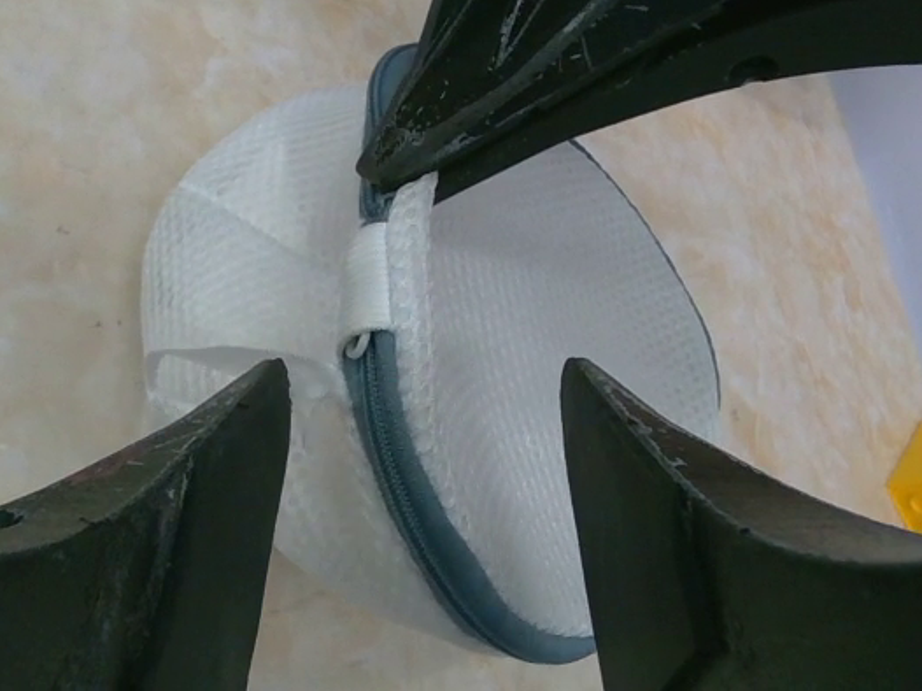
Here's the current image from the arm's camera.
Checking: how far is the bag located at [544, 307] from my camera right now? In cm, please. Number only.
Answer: 21.8
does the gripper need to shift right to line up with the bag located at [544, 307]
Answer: yes
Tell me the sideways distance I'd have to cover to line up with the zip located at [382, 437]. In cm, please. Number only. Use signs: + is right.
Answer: -0.8
